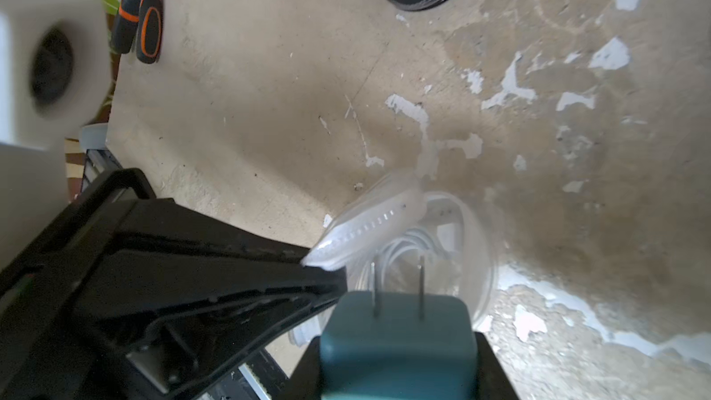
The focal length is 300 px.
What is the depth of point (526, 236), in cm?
15.7
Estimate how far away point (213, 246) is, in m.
0.111
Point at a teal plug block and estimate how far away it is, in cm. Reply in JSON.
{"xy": [394, 380], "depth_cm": 7.6}
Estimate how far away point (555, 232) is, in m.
0.151
